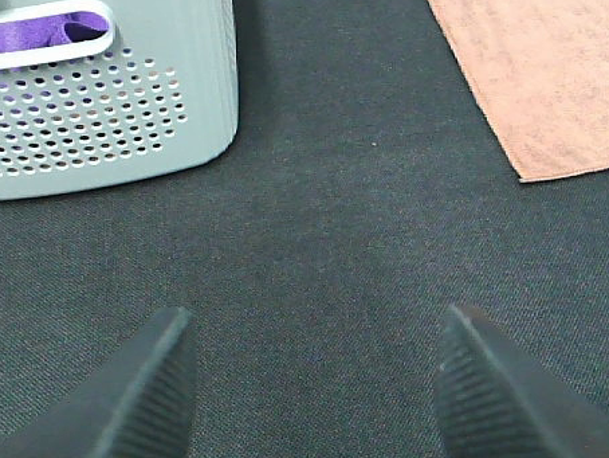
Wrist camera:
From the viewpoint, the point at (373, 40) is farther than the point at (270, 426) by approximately 0.190m.
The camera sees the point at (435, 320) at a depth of 0.400m.
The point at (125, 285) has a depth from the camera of 0.422m.
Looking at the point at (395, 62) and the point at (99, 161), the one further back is the point at (395, 62).
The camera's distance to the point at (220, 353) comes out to 0.392m.
